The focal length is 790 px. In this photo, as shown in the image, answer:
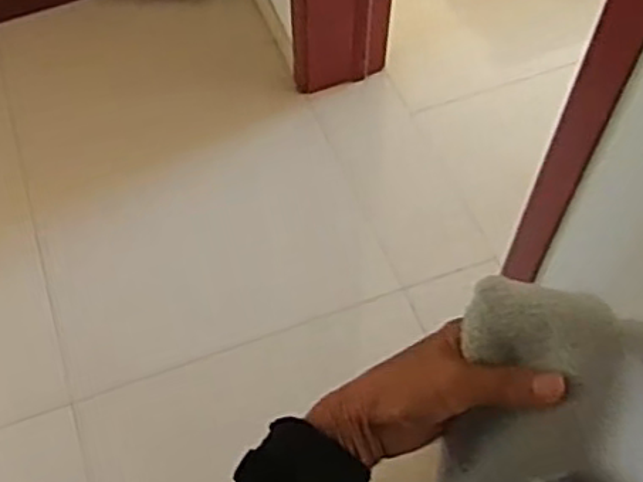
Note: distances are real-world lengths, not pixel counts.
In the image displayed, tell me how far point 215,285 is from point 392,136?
1.881 feet

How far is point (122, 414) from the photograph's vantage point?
1569mm

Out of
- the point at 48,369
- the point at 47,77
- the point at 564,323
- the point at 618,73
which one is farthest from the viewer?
the point at 47,77

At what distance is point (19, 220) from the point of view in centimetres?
176.3

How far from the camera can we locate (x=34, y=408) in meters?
1.54

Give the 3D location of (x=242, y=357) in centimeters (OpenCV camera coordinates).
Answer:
(-17.1, 24.3, 166.7)

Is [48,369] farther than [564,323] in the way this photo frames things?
Yes

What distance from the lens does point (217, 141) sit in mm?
1937

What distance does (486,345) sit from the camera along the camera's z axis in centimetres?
45.8

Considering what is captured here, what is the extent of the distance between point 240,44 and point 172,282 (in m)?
0.69

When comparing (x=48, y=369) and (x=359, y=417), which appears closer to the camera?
(x=359, y=417)

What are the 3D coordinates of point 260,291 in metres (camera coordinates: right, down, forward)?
(-0.137, 0.107, 1.724)

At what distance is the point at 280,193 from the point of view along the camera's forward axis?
6.083ft

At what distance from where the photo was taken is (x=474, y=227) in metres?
1.67

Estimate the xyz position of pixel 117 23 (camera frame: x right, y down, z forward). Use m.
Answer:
(-0.554, -0.590, 2.067)

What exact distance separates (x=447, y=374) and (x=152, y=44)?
1.79m

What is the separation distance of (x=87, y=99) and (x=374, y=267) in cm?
85.7

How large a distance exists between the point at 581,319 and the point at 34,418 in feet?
4.39

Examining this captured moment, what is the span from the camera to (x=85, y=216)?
1.80 meters

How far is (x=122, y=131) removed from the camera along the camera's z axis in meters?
1.94

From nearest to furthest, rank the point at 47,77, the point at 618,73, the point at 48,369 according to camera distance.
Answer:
the point at 618,73
the point at 48,369
the point at 47,77

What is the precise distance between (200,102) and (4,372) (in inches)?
31.93
